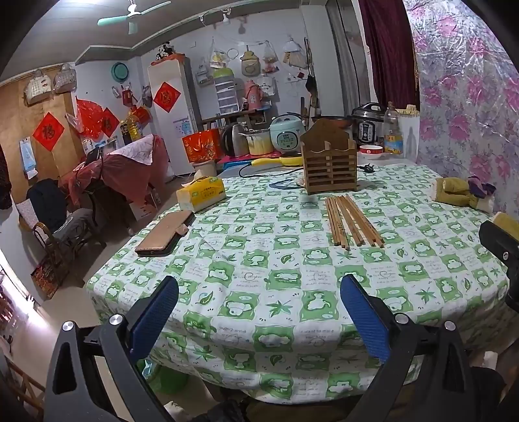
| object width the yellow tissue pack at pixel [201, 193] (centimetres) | 8.4 |
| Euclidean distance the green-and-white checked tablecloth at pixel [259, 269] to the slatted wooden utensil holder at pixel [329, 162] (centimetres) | 34.6 |
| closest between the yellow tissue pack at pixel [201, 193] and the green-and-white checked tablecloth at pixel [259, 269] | green-and-white checked tablecloth |
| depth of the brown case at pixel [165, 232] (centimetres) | 39.8 |
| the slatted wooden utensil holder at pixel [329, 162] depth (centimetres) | 47.9 |
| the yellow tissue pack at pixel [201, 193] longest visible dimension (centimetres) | 14.4 |
